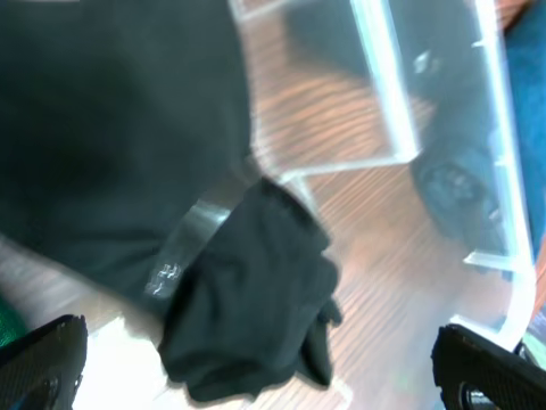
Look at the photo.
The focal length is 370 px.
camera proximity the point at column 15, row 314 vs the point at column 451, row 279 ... point at column 15, row 314
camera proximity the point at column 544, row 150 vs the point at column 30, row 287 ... point at column 30, row 287
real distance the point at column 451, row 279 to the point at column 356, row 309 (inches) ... 5.7
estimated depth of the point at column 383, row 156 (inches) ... 12.6
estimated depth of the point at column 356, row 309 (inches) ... 12.7
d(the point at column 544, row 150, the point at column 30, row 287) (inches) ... 17.3
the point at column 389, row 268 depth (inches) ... 13.5
